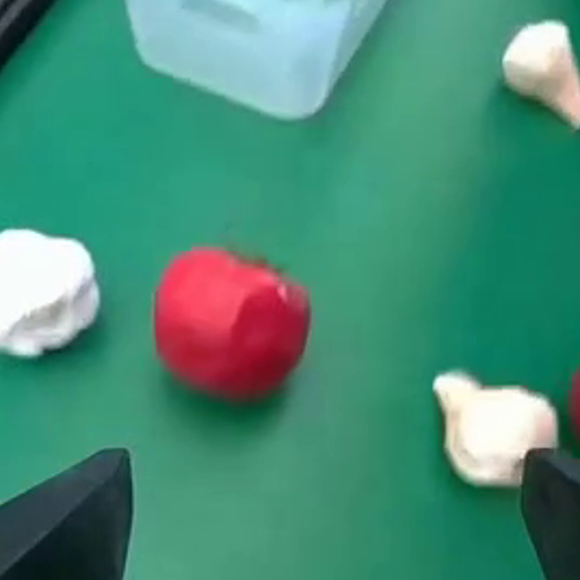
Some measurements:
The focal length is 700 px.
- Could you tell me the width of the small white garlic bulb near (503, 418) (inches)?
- 1.8 in
